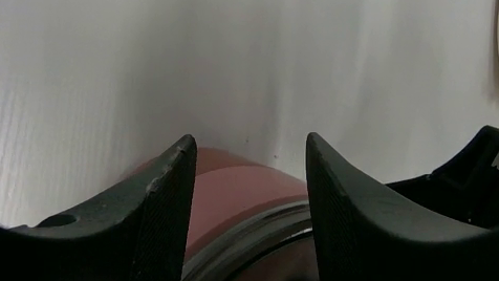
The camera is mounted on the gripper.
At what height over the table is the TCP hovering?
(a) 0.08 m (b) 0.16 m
b
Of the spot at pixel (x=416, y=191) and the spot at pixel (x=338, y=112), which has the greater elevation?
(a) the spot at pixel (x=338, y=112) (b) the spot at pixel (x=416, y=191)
b
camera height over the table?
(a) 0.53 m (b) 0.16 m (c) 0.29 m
c
